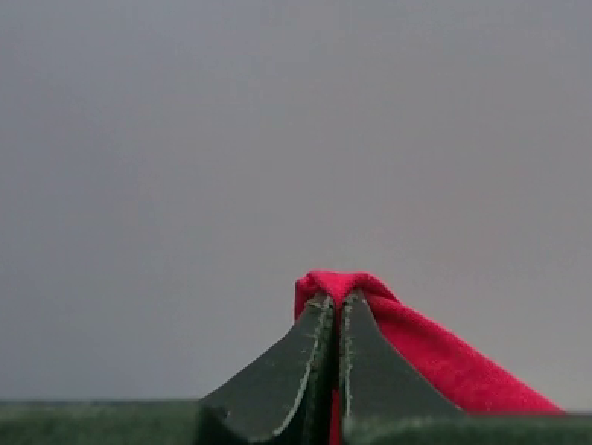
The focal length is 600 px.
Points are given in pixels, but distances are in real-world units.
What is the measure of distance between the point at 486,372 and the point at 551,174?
0.62 m

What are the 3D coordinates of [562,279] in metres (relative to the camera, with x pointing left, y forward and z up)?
(-0.352, 0.748, -0.076)

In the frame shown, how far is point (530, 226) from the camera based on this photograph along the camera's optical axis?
0.71 m

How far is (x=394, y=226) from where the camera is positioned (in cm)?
69.9

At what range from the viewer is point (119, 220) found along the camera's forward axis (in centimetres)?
66.9

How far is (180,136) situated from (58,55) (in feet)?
0.44

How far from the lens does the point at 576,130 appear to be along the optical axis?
2.207ft

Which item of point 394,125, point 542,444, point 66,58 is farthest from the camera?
point 394,125

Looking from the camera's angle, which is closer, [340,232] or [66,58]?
[66,58]

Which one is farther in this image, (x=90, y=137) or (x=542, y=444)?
(x=90, y=137)

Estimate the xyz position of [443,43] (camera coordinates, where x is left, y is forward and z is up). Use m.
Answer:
(-0.159, 0.625, 0.192)

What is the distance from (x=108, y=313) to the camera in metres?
0.71

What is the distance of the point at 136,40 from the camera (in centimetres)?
60.4

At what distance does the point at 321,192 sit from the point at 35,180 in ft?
0.98

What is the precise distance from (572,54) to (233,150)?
0.40m

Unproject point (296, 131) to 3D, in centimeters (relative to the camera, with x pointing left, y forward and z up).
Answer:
(-0.2, 64.9, 9.8)

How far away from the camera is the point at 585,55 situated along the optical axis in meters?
0.64

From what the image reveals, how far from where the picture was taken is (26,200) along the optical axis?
65.4cm

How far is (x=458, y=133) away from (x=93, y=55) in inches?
15.39

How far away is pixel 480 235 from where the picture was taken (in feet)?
2.34

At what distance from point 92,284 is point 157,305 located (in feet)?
0.24

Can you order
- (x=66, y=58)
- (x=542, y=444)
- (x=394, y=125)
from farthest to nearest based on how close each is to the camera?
(x=394, y=125) → (x=66, y=58) → (x=542, y=444)

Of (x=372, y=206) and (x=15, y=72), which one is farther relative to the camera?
(x=372, y=206)
